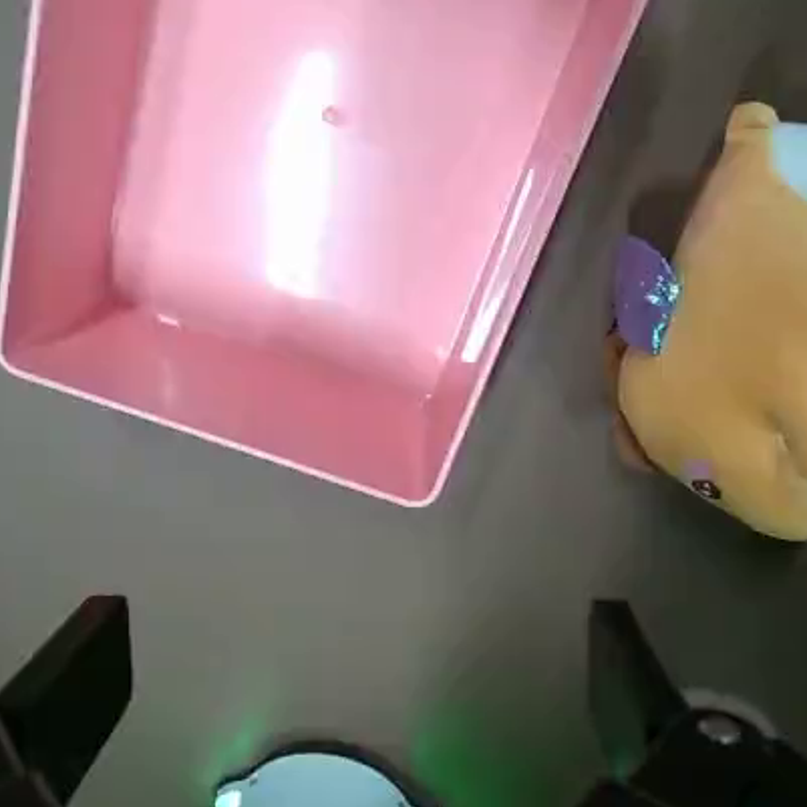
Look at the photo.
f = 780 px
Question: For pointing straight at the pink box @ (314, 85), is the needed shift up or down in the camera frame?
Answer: Up.

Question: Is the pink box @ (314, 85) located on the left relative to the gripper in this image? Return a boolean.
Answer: True

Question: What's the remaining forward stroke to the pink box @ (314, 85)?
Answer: Around 11.3 in.

